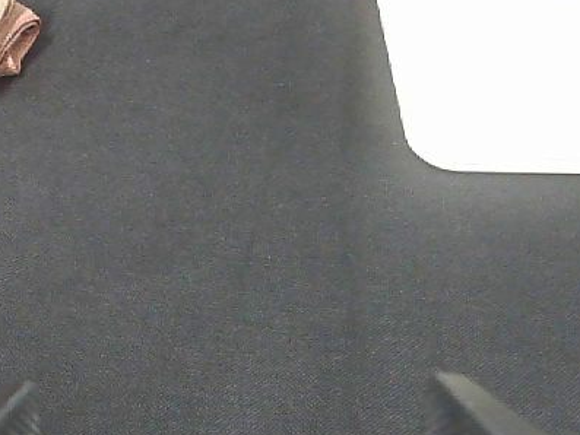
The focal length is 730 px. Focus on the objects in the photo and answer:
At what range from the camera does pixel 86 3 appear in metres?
0.59

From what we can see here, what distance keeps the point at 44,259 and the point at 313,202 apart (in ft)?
0.56

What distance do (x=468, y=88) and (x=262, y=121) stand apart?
15.7cm

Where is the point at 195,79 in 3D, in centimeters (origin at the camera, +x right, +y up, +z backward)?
(-7.0, 10.2, -54.0)

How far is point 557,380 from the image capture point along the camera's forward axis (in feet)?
1.33

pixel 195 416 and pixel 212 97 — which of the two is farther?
pixel 212 97

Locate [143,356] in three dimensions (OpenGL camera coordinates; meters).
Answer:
(-0.079, -0.076, -0.388)

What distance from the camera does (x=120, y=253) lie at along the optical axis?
16.98 inches

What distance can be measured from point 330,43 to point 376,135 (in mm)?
106

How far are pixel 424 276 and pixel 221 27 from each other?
0.27 metres

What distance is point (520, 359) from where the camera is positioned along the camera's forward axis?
0.41m

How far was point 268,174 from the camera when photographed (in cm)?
48.5

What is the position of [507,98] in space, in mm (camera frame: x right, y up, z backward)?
(156, 86, -551)

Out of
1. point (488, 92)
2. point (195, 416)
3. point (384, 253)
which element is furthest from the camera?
point (488, 92)

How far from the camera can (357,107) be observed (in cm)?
53.6

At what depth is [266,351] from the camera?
39.8 cm

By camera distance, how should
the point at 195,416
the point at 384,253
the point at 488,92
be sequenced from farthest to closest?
1. the point at 488,92
2. the point at 384,253
3. the point at 195,416

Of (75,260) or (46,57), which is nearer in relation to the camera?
(75,260)

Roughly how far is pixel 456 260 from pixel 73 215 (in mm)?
236

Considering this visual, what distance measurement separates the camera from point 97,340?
1.284 ft

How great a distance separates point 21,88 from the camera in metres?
0.52

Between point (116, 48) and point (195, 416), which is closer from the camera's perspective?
point (195, 416)

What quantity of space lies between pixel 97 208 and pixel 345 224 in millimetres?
156
